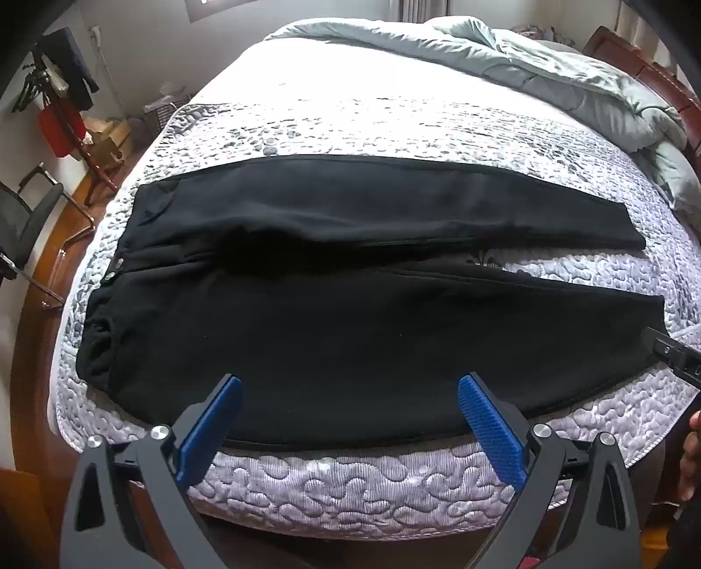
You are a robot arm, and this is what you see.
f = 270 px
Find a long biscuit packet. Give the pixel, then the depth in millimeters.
There isn't a long biscuit packet in this view.
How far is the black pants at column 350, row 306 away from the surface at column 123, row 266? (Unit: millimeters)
313 mm.
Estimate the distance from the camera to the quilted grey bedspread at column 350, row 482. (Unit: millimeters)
187 mm.
